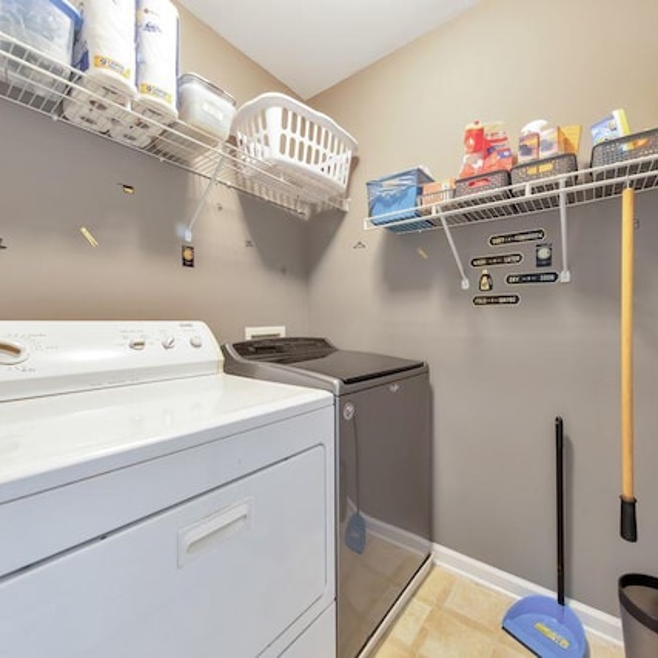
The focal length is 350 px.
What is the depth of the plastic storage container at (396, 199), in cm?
153.4
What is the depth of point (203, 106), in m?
1.231
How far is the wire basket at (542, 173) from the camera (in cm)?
119.2
